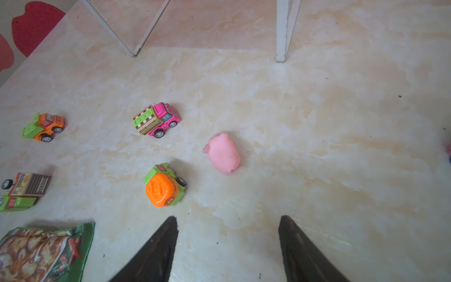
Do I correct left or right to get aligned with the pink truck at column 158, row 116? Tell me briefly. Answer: Confirmed: left.
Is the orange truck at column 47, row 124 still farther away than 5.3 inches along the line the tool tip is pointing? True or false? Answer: True
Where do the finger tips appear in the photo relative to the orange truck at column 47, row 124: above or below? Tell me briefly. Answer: In the photo, the finger tips are below the orange truck at column 47, row 124.
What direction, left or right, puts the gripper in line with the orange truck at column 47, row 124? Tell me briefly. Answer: The orange truck at column 47, row 124? left.
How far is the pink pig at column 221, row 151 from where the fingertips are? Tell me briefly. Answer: About 3 inches from the pink pig at column 221, row 151.
